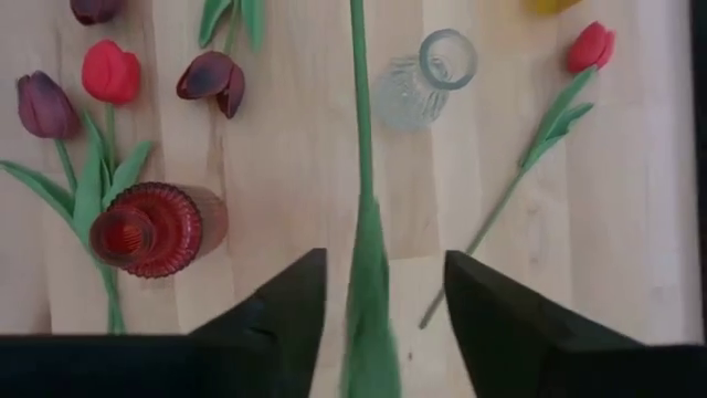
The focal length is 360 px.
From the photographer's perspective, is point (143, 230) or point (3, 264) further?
point (3, 264)

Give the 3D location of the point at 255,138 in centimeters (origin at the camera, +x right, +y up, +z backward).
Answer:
(-8.6, 5.2, -30.5)

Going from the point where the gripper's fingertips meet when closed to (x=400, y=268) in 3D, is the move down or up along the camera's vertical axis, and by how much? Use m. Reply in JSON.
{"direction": "down", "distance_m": 0.044}

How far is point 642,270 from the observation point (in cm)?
37.2

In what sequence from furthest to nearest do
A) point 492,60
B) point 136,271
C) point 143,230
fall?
1. point 492,60
2. point 136,271
3. point 143,230

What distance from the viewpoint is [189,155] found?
0.296 meters

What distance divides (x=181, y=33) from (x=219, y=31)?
0.030 meters

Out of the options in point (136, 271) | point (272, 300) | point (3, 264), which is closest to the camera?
point (272, 300)

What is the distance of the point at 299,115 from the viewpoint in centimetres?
31.2

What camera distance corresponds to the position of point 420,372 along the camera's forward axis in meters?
0.331

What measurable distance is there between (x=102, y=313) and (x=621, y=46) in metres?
0.547

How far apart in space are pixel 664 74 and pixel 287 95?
0.394 metres

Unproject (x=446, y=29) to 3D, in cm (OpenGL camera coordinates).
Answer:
(8.6, 16.1, -33.4)

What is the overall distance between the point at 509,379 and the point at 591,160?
366 millimetres

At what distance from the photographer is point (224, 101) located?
11.14 inches

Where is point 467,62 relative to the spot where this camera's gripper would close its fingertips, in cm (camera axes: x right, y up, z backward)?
(6.0, 10.5, -11.4)

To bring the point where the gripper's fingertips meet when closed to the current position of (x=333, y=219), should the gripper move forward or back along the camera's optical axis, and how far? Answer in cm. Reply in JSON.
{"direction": "forward", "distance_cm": 20.8}

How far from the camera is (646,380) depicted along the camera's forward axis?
0.042m

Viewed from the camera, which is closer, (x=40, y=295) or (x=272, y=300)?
(x=272, y=300)

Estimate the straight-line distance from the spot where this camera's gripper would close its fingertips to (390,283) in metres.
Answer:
0.226

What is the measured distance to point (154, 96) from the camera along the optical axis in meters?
0.291

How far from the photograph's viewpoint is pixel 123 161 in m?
0.285

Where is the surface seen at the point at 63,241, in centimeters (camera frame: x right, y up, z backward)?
(-23.2, -3.3, -28.0)

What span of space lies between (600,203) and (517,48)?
179 millimetres

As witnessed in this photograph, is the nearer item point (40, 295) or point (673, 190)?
point (40, 295)

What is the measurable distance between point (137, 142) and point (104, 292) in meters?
0.125

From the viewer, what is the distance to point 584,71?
33.6cm
